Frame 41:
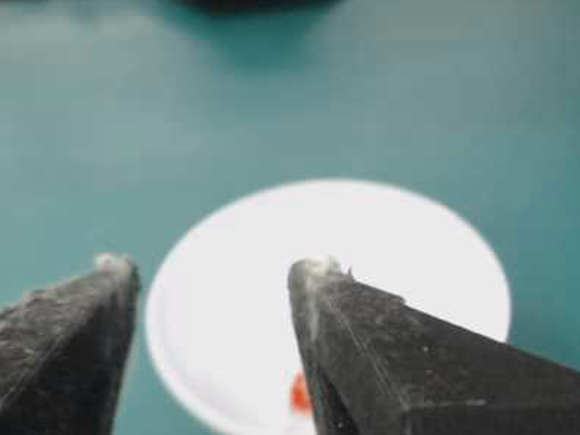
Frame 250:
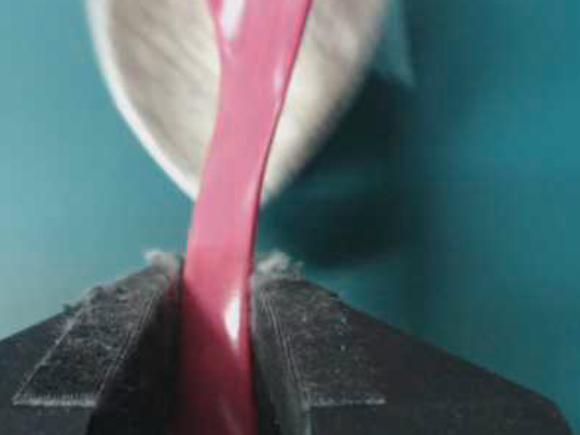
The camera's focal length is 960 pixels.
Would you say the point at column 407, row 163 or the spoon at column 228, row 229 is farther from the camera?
The point at column 407, row 163
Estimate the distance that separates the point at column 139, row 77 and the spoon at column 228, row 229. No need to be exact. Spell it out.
Two inches
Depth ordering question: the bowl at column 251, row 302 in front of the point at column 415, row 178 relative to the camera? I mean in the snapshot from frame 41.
Yes
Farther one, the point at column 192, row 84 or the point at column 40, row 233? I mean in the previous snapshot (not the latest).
The point at column 192, row 84
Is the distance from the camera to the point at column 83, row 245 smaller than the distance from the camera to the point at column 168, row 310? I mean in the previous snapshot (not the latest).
No
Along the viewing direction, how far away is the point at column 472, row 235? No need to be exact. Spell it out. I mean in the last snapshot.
Eight inches
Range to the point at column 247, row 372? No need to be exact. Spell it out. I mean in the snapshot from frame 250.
Six inches
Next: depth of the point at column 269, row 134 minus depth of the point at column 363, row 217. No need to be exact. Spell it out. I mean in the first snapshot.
Six inches
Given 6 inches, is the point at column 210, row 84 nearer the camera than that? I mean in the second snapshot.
No
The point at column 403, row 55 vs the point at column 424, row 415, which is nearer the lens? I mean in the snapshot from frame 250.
The point at column 424, row 415
